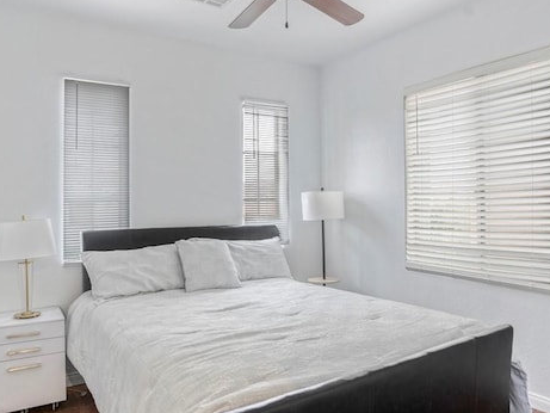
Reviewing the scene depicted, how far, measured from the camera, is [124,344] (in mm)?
2151

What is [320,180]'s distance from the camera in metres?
4.73

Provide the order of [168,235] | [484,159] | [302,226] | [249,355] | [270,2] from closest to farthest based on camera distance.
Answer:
1. [249,355]
2. [270,2]
3. [484,159]
4. [168,235]
5. [302,226]

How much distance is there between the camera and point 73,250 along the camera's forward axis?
346cm

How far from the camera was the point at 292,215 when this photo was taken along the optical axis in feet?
14.9

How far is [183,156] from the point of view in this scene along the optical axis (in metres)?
3.92

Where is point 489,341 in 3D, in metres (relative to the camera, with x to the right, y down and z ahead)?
(0.99, 0.62, 2.01)

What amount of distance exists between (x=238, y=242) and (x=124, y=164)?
1145 millimetres

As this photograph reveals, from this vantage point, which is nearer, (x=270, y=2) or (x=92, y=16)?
(x=270, y=2)

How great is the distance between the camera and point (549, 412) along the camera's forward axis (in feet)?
9.03

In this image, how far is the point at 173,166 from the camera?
387 cm

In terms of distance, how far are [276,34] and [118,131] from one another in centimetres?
155

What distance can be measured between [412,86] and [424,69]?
0.16 meters

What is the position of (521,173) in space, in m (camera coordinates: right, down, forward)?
(1.65, -0.22, 2.89)

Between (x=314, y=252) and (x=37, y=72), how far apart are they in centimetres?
296

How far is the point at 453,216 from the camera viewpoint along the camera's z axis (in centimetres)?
337

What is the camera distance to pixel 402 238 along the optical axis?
379cm

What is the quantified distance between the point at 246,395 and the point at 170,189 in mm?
2621

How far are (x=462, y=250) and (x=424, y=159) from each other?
0.80 meters

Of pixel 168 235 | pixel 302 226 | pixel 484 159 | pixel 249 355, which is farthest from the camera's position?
pixel 302 226

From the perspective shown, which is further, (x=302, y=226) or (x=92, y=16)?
(x=302, y=226)

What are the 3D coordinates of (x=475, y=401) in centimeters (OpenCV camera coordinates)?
(89, 86, 194)

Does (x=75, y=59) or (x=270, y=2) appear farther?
(x=75, y=59)
